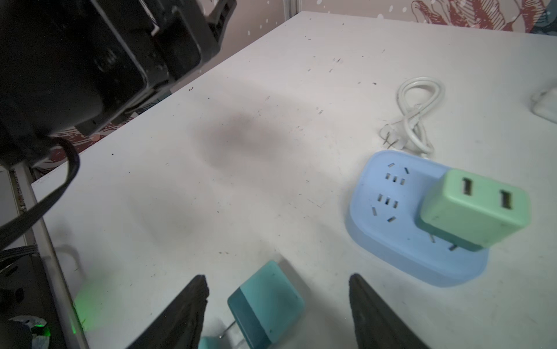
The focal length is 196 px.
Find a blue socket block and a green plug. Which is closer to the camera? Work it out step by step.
Blue socket block: at (389, 211), depth ≈ 16.3 cm
Green plug: at (473, 208), depth ≈ 11.4 cm
Compare the depths: 11.4 < 16.3
Closer to the camera: green plug
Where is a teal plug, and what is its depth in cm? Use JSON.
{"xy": [265, 304], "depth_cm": 13.9}
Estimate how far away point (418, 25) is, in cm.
42.8
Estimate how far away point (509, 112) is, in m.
0.249
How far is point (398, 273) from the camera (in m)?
0.163
